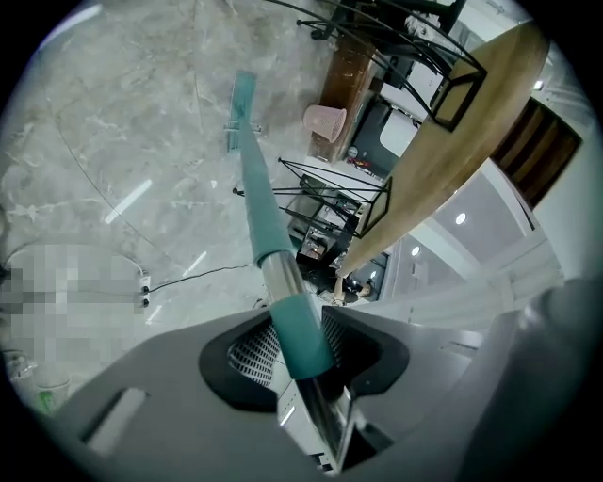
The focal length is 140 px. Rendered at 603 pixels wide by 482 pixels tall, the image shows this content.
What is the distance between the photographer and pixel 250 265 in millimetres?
1505

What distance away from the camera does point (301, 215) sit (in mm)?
1611

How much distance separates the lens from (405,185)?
38.7cm

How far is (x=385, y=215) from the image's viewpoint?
0.45 metres

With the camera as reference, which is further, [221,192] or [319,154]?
[319,154]

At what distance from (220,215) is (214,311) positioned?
1034 millimetres

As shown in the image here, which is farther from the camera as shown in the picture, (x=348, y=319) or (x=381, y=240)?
(x=381, y=240)

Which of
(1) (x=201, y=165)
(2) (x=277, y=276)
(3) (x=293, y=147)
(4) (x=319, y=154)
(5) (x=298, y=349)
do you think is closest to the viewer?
(5) (x=298, y=349)

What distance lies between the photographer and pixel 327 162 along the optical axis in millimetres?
1246

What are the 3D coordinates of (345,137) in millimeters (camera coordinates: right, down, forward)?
(400, -888, 1066)

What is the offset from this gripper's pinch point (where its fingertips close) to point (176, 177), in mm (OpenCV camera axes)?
(-441, -269, 274)

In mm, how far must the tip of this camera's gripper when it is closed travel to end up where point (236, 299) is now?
1853

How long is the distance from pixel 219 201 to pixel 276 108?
587 mm

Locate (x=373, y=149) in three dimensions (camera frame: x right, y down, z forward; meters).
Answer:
(0.776, -0.944, 1.254)

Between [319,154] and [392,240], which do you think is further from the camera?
[319,154]

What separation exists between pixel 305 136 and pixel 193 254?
1.21 m

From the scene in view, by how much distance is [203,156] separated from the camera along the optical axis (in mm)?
438

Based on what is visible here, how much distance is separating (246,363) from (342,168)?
5.007 feet

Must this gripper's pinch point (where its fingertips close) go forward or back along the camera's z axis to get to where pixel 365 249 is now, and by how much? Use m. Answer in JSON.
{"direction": "forward", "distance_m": 0.397}

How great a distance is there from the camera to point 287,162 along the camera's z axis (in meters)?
0.94

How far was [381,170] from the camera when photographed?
1364 millimetres

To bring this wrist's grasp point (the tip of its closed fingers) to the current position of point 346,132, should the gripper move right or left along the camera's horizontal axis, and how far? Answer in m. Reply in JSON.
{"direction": "right", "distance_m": 0.379}

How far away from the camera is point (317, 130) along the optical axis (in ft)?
2.96

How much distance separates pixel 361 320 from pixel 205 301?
1.28 meters

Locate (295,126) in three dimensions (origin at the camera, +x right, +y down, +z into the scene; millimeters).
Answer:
(-31, -791, 850)

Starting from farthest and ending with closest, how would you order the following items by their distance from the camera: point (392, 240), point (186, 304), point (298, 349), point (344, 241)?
point (344, 241) → point (186, 304) → point (392, 240) → point (298, 349)

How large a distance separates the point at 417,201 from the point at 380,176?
1426 millimetres
